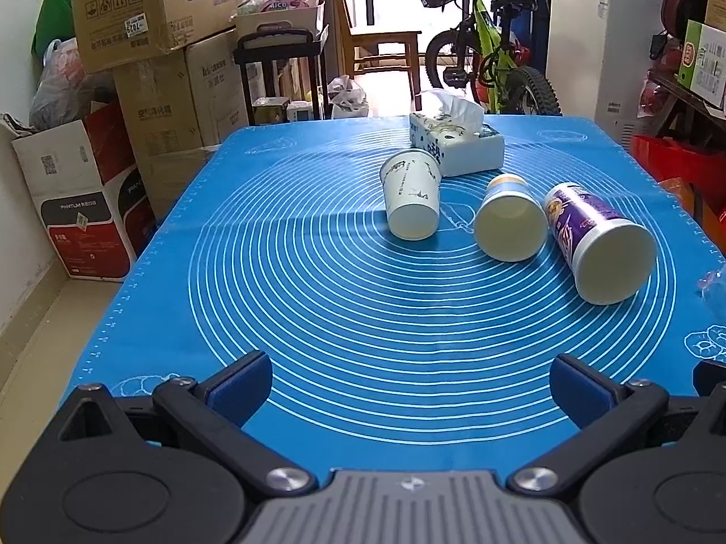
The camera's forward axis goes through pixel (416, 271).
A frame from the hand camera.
Query: quick one: x, y, z of the white paper cup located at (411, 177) from the camera in cm? axes x forward, y left, z up.
Result: (42.5, 0.3, 7.8)
Query: What translation vector, in cm, points from the camera to the bicycle? Axes: x forward, y left, z up.
Result: (106.9, -25.8, 45.2)
